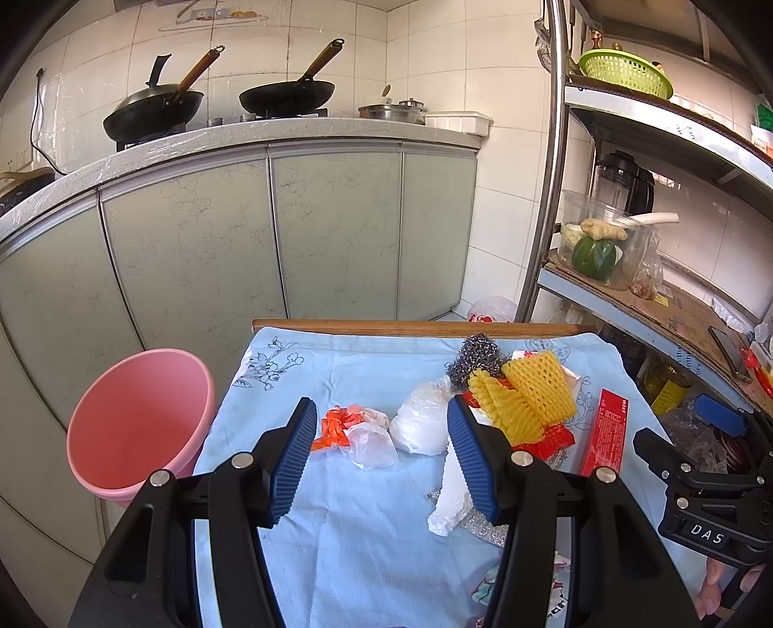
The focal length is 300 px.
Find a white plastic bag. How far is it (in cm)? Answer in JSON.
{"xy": [420, 426], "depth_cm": 22.4}
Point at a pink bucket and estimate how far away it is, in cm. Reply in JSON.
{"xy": [146, 417], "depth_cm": 32.9}
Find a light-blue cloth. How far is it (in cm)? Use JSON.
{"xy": [352, 557], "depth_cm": 16.4}
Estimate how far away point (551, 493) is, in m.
0.059
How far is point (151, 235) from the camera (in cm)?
46.0
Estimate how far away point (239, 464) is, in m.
0.070
